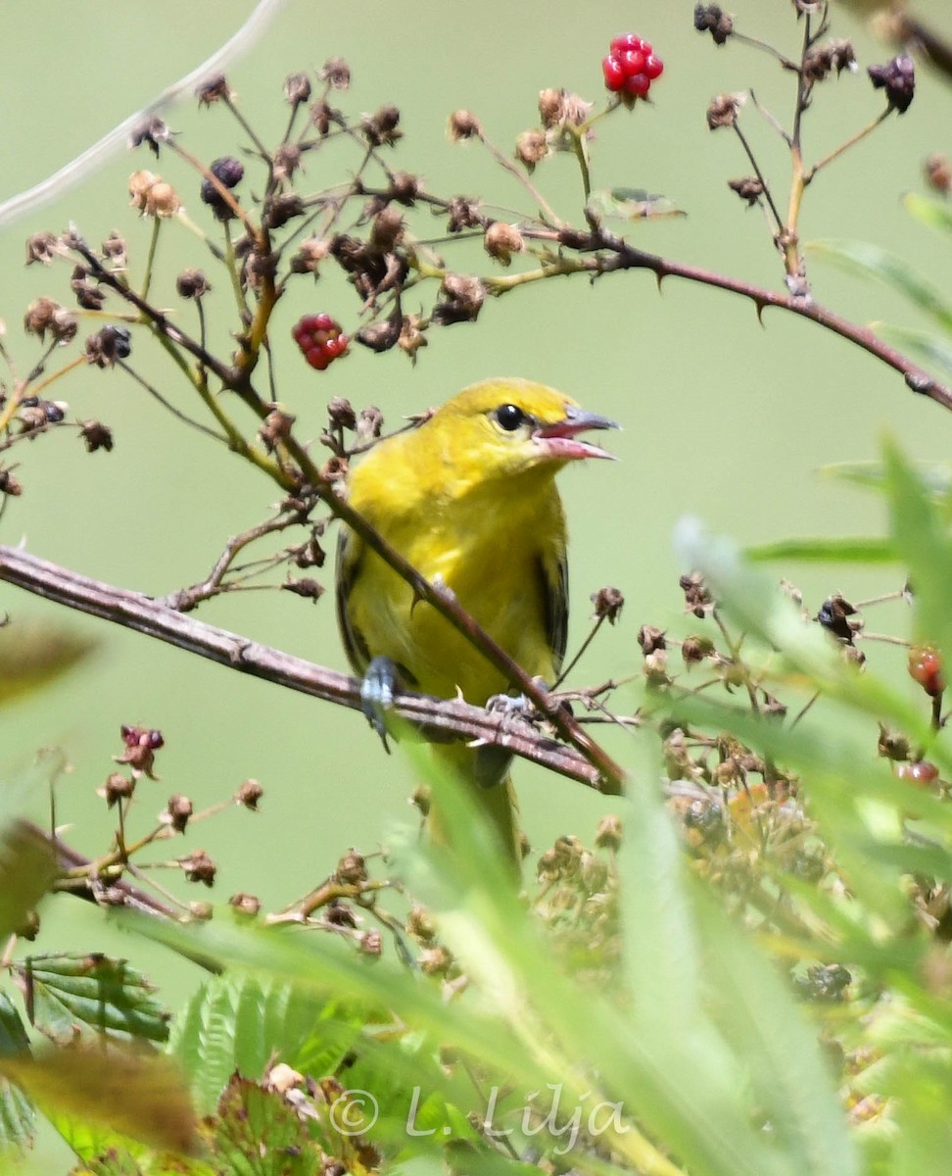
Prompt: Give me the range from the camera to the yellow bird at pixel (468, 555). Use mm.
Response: About 434 millimetres.

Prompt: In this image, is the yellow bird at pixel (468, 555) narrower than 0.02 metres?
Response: No

